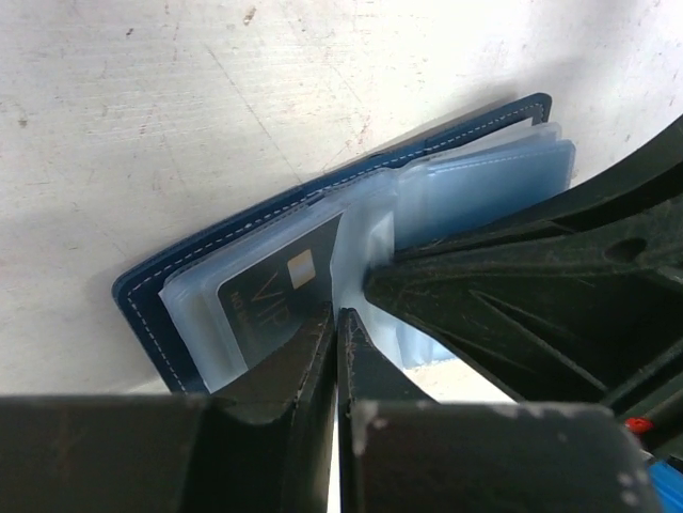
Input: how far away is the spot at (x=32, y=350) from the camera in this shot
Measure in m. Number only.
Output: 0.115
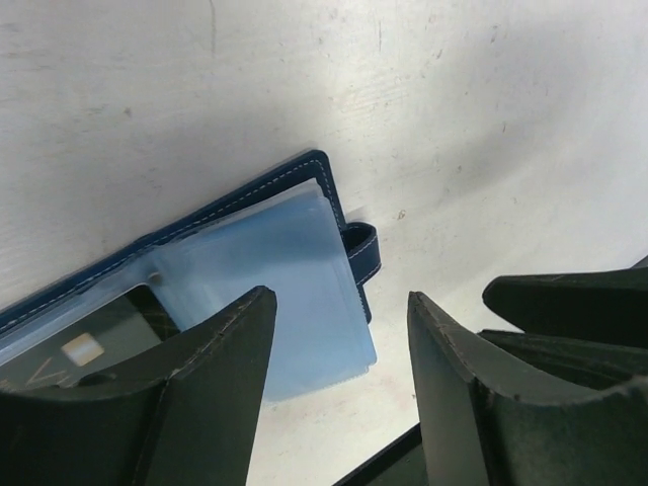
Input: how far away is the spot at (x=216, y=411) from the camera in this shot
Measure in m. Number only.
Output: 0.091
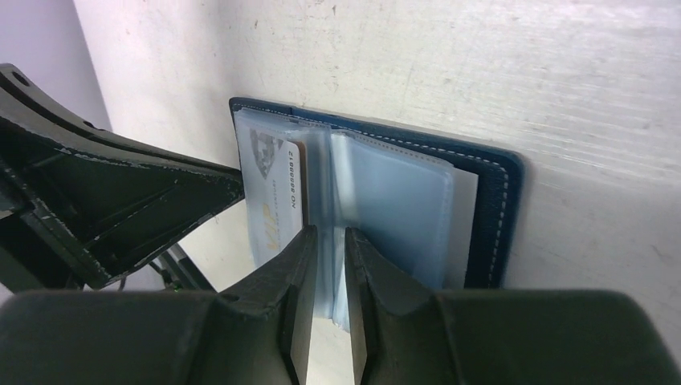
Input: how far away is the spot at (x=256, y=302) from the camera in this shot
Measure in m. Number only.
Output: 0.070
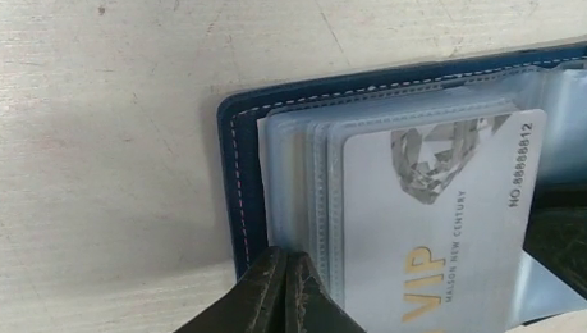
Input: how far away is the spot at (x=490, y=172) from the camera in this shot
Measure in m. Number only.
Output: 0.144
